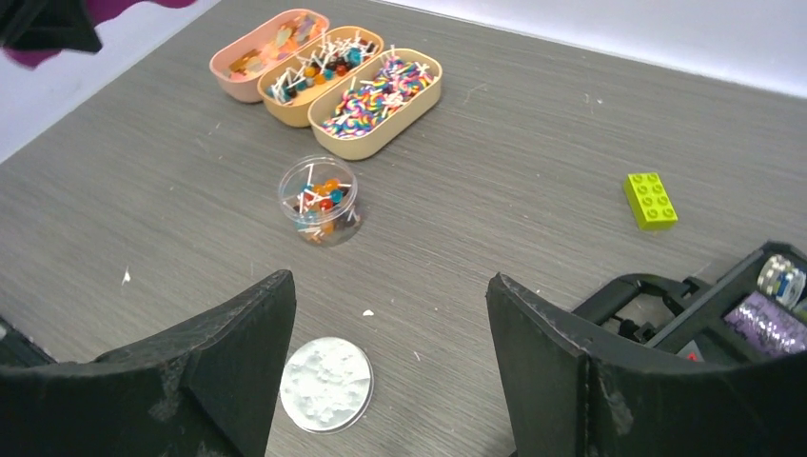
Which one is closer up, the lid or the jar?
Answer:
lid
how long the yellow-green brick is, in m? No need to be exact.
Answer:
0.07
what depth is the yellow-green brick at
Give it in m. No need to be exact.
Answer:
0.43
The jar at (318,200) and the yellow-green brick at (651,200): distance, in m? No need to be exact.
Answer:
0.36
